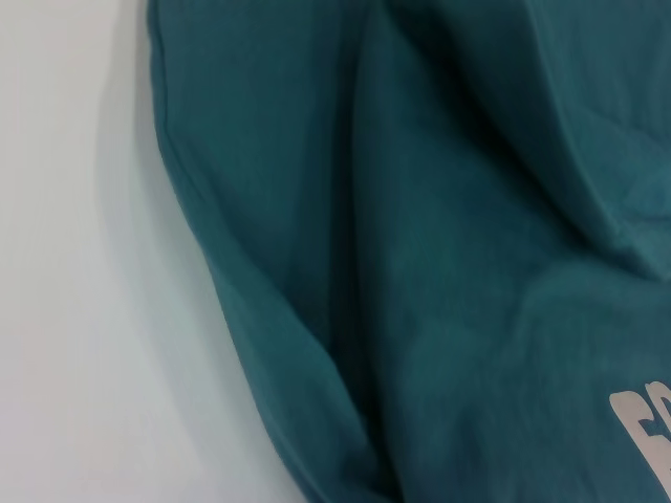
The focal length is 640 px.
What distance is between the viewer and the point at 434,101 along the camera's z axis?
0.832ft

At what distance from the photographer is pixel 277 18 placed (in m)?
0.224

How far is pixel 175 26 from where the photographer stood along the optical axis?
21.1 centimetres

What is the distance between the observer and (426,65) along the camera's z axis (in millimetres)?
251

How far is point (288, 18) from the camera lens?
227 mm

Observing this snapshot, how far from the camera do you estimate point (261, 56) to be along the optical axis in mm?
223

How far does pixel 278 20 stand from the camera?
0.225 meters

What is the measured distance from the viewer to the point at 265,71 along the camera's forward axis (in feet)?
0.739

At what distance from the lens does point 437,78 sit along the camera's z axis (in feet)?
0.831
